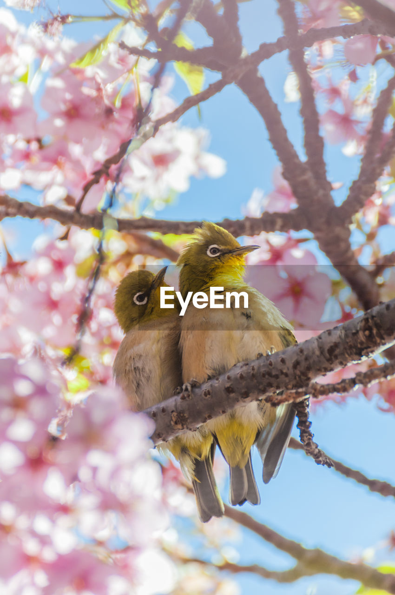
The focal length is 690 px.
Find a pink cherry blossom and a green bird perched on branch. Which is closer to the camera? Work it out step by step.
Pink cherry blossom: at (295, 291), depth ≈ 29.4 cm
Green bird perched on branch: at (232, 348), depth ≈ 23.1 cm
Comparison: 23.1 < 29.4
Closer to the camera: green bird perched on branch
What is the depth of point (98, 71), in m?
0.274
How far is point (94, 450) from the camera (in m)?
0.182
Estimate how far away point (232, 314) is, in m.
0.236
